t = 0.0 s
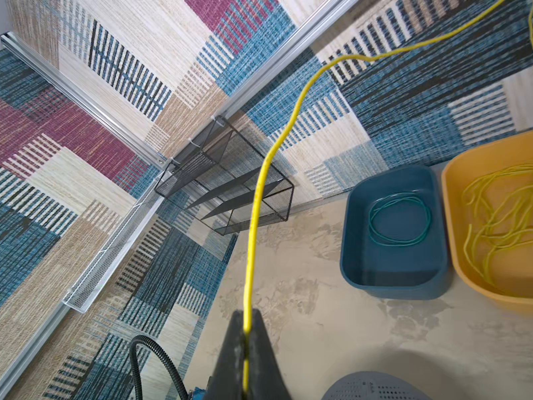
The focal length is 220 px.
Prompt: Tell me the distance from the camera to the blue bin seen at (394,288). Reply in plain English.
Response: The blue bin seen at (394,288) sits about 368mm away.

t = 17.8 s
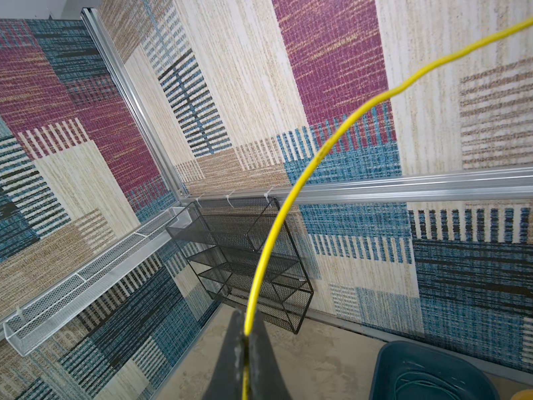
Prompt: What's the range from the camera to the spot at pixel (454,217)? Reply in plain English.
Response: 408mm.

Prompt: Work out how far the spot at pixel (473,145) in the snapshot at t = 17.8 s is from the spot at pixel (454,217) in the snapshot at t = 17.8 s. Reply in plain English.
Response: Approximately 120mm.

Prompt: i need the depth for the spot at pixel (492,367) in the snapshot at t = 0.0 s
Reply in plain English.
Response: It's roughly 308mm from the lens.

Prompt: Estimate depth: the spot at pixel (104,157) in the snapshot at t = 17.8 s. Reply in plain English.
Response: Maybe 593mm.

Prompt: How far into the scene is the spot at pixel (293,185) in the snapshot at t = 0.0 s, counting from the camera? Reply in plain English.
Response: Maybe 695mm.

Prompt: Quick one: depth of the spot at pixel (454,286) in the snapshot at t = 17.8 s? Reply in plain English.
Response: Close to 466mm.

